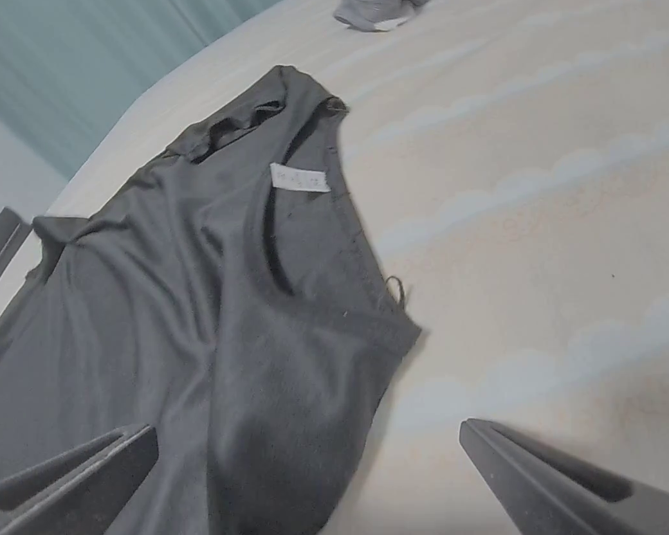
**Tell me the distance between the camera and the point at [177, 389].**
147 mm

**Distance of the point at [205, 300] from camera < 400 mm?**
yes

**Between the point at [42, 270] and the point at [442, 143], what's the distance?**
541 mm

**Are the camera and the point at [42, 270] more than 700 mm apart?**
no

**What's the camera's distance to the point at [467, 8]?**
264 mm

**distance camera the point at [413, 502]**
87 mm

